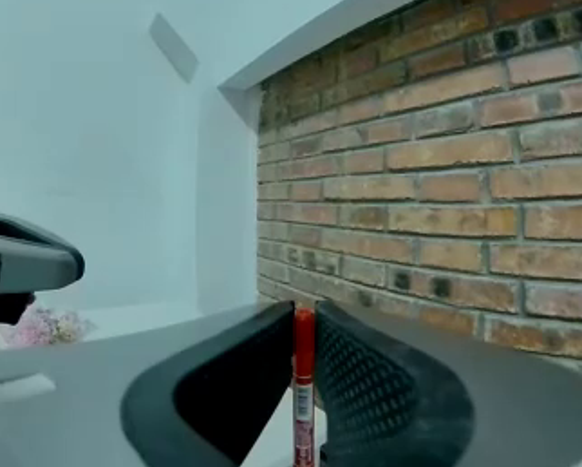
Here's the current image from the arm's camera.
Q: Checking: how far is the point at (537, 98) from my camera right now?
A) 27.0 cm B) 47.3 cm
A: A
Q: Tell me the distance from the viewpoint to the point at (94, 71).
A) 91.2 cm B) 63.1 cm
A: B
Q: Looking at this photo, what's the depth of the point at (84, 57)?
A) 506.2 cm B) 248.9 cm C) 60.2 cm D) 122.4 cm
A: C
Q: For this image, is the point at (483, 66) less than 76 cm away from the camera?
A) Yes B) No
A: A
